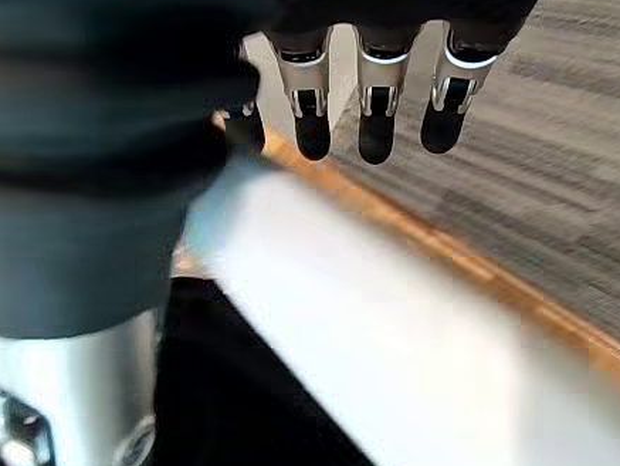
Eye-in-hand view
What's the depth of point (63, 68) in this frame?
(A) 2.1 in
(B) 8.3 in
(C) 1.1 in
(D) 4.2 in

(A) 2.1 in

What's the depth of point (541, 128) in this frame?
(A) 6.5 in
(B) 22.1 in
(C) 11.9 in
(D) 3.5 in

(B) 22.1 in

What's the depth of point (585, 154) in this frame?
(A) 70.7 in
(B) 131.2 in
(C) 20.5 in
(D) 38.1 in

(C) 20.5 in

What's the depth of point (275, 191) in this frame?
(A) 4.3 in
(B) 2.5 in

(A) 4.3 in

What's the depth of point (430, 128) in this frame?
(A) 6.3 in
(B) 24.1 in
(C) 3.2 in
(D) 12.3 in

(A) 6.3 in

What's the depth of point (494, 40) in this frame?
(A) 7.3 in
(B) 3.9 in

(B) 3.9 in

